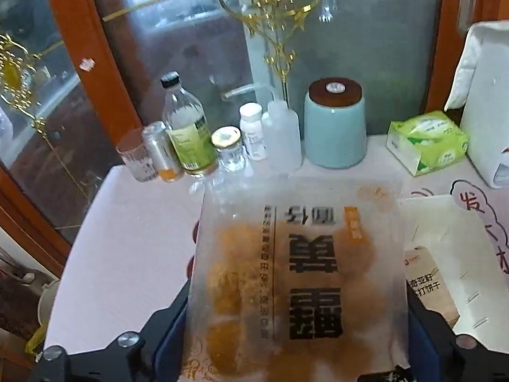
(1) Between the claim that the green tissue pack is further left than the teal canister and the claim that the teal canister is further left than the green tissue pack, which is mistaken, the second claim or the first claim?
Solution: The first claim
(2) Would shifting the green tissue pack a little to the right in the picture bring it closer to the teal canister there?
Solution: No
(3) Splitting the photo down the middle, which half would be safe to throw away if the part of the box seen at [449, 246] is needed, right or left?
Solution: Left
